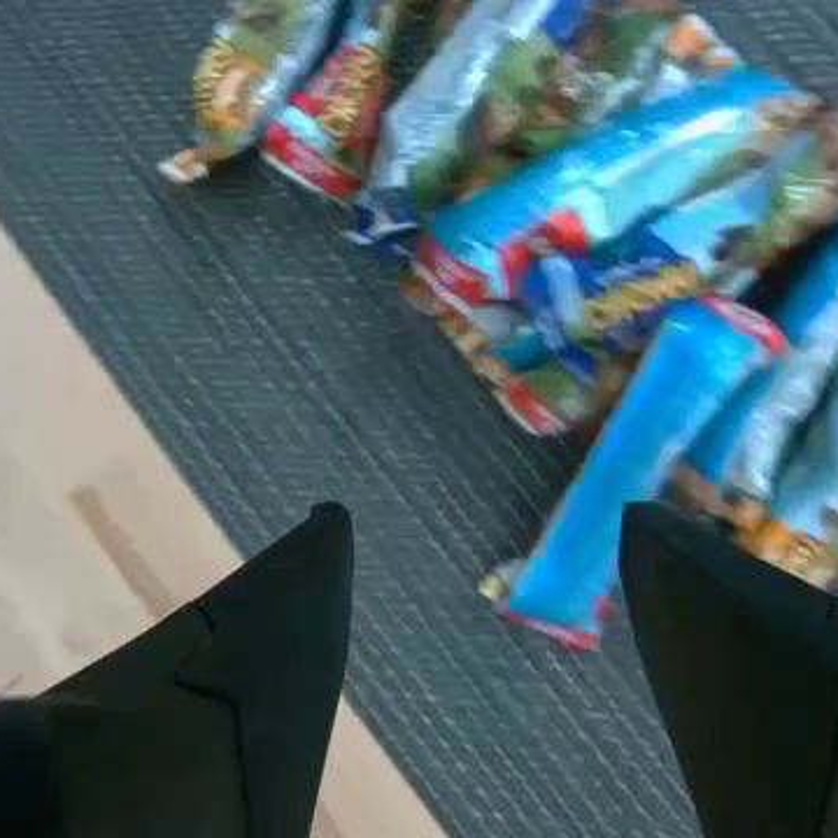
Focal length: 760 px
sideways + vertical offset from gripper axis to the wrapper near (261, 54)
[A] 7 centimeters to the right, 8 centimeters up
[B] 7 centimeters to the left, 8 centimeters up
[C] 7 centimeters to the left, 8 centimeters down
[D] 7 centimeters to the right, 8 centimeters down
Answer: [B] 7 centimeters to the left, 8 centimeters up
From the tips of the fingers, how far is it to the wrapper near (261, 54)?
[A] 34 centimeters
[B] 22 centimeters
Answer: [B] 22 centimeters
